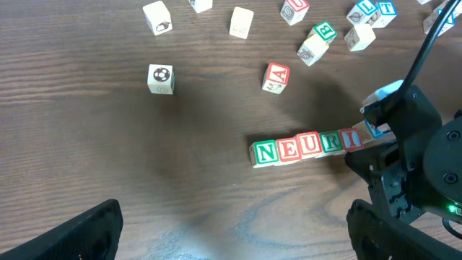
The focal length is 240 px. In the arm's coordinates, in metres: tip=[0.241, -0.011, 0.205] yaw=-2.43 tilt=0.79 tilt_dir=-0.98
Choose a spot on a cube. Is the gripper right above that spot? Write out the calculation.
Cube: pixel (161, 76)
Going straight down, the gripper lands at: (210, 210)
Gap right in the picture ≈ -0.074 m
Gap up in the picture ≈ 0.167 m
Picture right, in the arm's axes = (cos(yaw), sin(yaw)) = (cos(-2.43), sin(-2.43)) = (-0.757, -0.653)
Picture up, in the arm's axes = (-sin(yaw), cos(yaw)) = (0.653, -0.757)
Move = gap right × picture right + gap up × picture up = -0.074 × (-0.757, -0.653) + 0.167 × (0.653, -0.757) = (0.165, -0.078) m
Target = tip + move = (0.241, -0.011) + (0.165, -0.078) = (0.406, -0.089) m
Distance to move = √(0.165² + (-0.078)²) = 0.183 m
Lined up (within 0.02 m)? 0.183 ≥ 0.02, so no
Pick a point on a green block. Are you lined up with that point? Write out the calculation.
Green block: pixel (330, 143)
Going straight down, the gripper lands at: (210, 210)
Gap right in the picture ≈ 0.154 m
Gap up in the picture ≈ 0.087 m
Picture right, in the arm's axes = (cos(yaw), sin(yaw)) = (cos(-2.43), sin(-2.43)) = (-0.757, -0.653)
Picture up, in the arm's axes = (-sin(yaw), cos(yaw)) = (0.653, -0.757)
Move = gap right × picture right + gap up × picture up = 0.154 × (-0.757, -0.653) + 0.087 × (0.653, -0.757) = (-0.060, -0.166) m
Target = tip + move = (0.241, -0.011) + (-0.060, -0.166) = (0.181, -0.177) m
Distance to move = √((-0.060)² + (-0.166)²) = 0.177 m
Lined up (within 0.02 m)? 0.177 ≥ 0.02, so no
